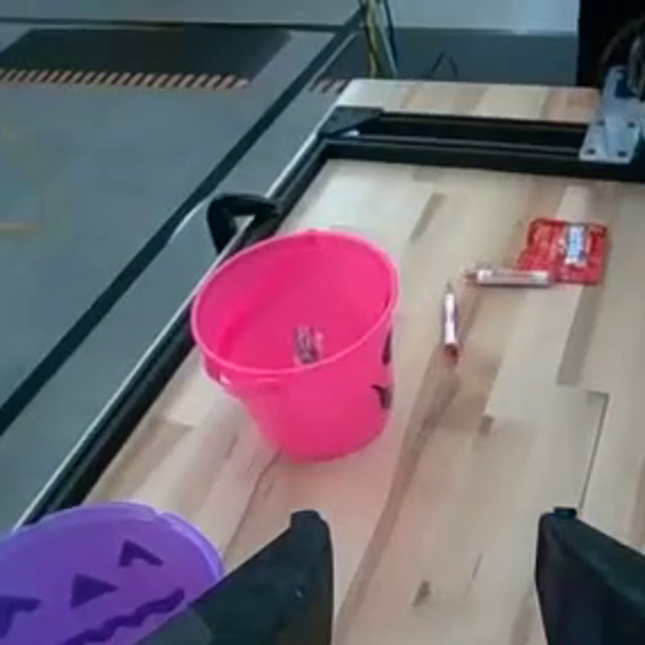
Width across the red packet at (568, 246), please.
About 0.071 metres across.

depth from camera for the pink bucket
0.589 metres or so.

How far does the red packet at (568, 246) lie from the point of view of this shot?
Depth: 0.673 metres.

